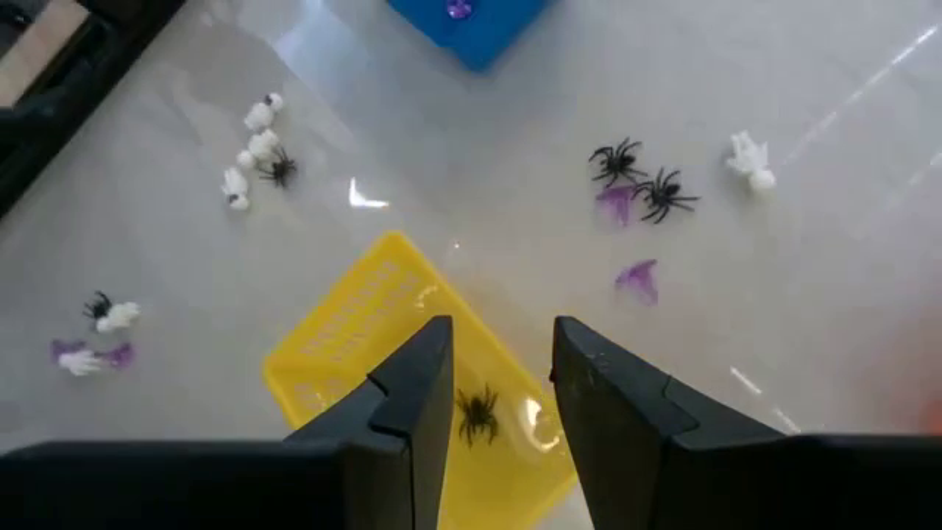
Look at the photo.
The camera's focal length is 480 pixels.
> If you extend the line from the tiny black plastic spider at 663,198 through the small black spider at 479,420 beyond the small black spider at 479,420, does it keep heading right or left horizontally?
Left
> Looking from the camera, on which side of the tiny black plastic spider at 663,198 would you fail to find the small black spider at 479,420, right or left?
Right
